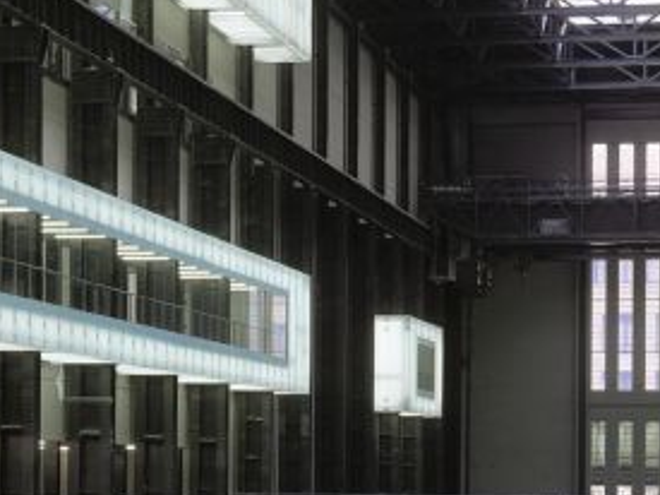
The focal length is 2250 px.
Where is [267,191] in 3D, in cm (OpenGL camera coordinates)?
(-213, 192, -7662)

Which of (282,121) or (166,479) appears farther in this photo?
(282,121)

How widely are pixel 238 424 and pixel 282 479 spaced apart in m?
3.81

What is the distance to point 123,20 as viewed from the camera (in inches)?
2472

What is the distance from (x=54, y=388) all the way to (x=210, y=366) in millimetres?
5158

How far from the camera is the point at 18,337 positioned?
50923 millimetres

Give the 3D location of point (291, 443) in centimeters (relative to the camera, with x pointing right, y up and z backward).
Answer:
(-136, -691, -7934)

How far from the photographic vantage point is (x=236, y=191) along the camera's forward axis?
7515 centimetres

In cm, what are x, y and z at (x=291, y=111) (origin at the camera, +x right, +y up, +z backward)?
(-135, 476, -7917)

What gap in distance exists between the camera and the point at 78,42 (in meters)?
56.8

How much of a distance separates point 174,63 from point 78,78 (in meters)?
4.46

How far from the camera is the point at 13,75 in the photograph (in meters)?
55.6

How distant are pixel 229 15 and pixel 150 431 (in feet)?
41.9

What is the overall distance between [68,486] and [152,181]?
10.1 m

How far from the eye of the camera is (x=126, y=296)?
58.1 metres

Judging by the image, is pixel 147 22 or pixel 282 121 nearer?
pixel 147 22

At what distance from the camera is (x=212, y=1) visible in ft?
215

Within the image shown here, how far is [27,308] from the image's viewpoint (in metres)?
51.4

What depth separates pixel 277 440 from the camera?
256 feet

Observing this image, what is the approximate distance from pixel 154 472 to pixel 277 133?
14.8 meters
